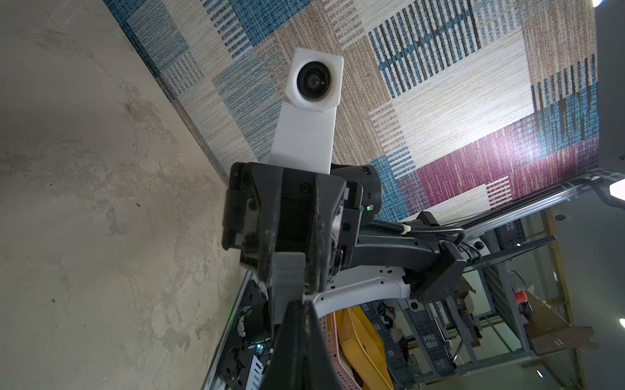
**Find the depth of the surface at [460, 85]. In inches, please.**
21.6 in

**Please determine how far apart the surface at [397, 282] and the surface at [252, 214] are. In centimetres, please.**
28.9 cm

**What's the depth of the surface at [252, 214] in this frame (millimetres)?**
147 mm

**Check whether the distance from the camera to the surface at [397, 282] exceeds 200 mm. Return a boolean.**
true

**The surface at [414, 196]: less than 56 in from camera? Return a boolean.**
true

